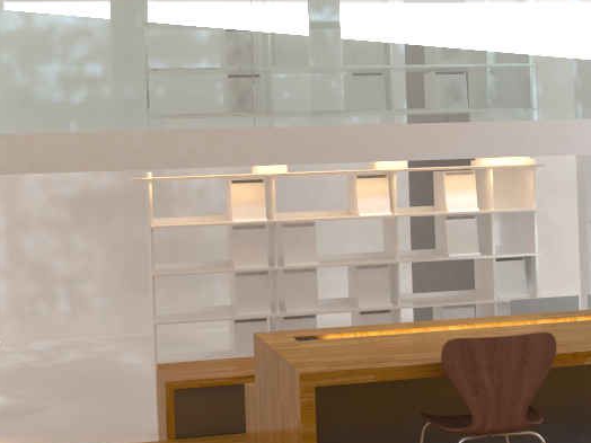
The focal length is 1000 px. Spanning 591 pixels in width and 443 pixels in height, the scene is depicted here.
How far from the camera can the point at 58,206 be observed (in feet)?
35.2

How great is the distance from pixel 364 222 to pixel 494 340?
836 cm

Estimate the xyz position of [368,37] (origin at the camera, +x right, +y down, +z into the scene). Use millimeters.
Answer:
(440, -1112, 6003)

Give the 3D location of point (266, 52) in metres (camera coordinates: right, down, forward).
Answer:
(-0.17, -1.00, 5.87)

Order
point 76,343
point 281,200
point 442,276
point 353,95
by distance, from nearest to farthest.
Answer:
point 353,95
point 442,276
point 76,343
point 281,200

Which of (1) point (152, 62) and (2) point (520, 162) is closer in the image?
(1) point (152, 62)

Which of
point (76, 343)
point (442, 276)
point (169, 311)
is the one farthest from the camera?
point (76, 343)

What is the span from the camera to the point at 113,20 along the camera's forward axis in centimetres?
565

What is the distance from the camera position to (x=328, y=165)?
11.4 meters

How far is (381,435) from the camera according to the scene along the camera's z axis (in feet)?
13.2

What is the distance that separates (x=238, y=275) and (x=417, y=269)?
106 inches

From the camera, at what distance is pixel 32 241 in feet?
35.1

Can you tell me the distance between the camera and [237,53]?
19.1ft

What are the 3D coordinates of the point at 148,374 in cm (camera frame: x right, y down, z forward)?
(-130, 134, 887)

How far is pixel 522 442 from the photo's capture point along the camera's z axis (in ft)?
13.7

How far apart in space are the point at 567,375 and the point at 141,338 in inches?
278

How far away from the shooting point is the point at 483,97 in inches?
244

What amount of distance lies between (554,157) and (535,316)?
27.2 ft

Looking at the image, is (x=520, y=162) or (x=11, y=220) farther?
(x=11, y=220)

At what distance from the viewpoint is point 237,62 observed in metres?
5.83

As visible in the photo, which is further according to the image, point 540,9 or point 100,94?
point 540,9

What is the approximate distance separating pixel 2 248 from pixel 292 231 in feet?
15.3

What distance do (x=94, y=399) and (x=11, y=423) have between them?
0.81 meters
